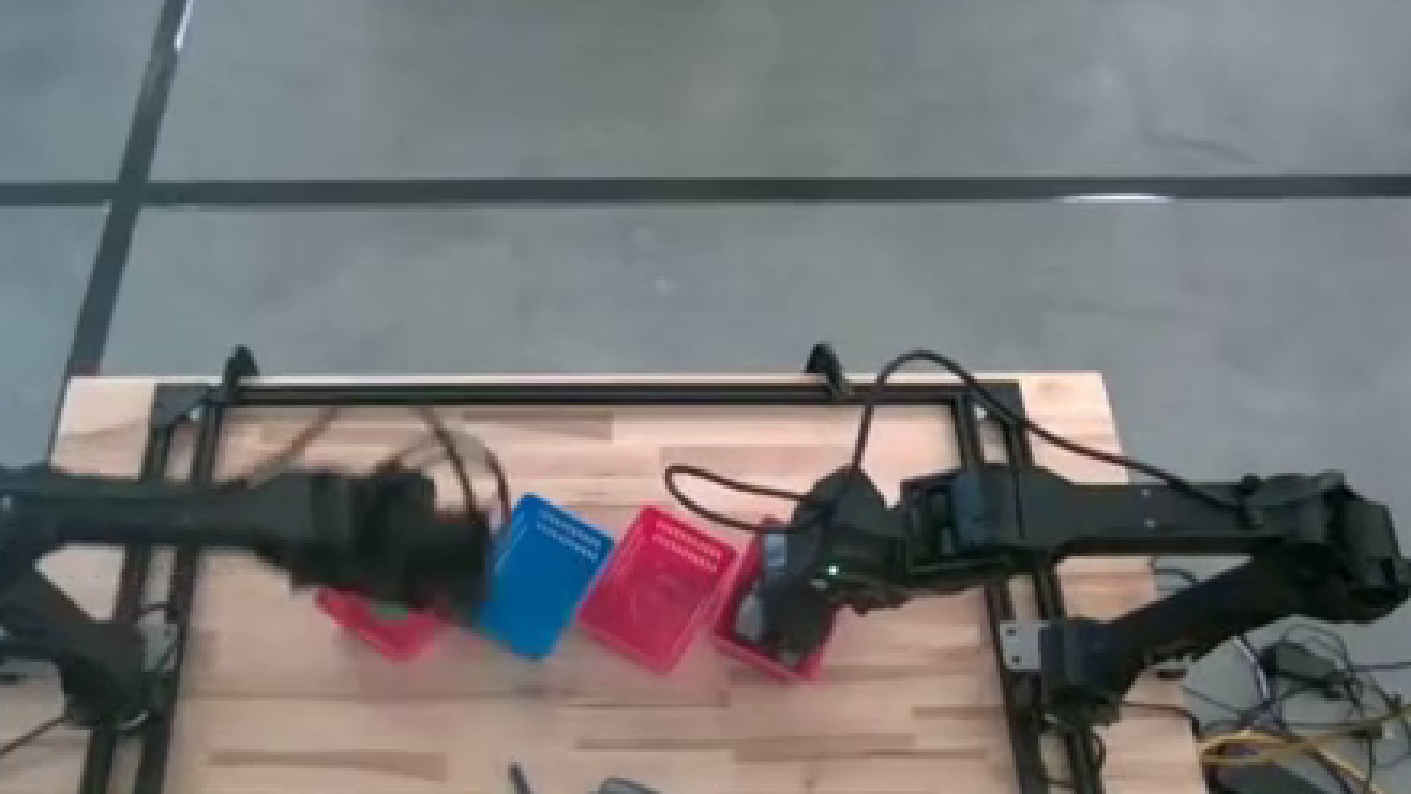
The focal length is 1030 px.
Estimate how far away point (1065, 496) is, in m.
0.675
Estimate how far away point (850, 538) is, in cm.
71.4
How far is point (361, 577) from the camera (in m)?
0.741
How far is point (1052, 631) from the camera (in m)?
0.922
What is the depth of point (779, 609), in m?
0.820
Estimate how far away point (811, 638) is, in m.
0.821
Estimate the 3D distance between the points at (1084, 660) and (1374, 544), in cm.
24.8
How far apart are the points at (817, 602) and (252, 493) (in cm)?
44.4
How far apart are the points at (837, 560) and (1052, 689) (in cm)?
32.7
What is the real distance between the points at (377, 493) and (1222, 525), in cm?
57.6
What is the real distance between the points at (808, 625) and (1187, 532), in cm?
27.4
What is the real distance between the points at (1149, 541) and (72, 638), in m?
0.804
